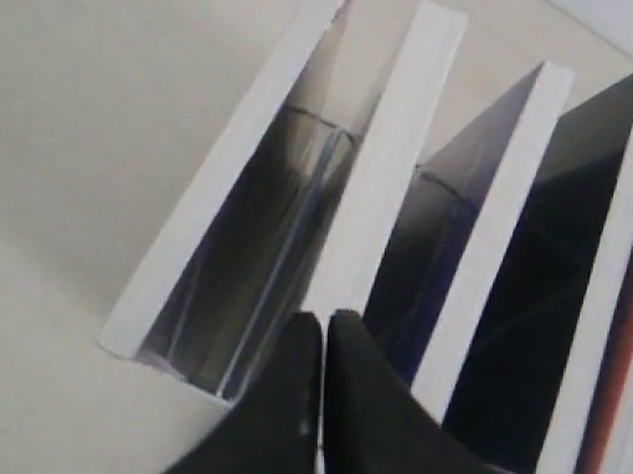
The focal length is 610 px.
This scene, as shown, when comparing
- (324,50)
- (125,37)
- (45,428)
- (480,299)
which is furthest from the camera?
(125,37)

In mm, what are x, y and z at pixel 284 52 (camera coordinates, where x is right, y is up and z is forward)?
(-10, 59, 192)

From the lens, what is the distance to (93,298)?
1.202 ft

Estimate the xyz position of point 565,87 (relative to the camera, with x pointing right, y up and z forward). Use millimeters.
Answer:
(85, 51, 205)

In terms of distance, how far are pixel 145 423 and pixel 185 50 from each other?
23.9 centimetres

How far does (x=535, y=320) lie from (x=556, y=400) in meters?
0.04

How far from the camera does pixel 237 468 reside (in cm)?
6.9

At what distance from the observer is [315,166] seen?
40.6cm

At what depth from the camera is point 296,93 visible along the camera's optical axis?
0.667 ft

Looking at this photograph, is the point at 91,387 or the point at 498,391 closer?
the point at 498,391

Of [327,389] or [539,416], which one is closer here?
[327,389]

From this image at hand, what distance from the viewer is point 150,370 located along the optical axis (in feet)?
1.19

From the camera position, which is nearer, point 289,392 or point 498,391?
point 289,392

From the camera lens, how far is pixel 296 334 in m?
0.11

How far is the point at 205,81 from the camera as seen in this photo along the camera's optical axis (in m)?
0.41

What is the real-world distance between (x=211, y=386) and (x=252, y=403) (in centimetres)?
28.2

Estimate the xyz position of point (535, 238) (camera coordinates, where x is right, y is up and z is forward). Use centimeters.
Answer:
(8.9, -0.1, 24.8)

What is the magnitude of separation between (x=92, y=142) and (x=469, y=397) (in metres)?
0.28

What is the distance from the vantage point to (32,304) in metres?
0.36

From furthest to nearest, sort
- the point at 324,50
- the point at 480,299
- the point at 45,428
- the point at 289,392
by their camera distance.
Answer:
the point at 45,428
the point at 324,50
the point at 480,299
the point at 289,392

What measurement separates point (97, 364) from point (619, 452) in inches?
10.91

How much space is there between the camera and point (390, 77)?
19.7cm

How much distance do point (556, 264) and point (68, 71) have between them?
327 mm
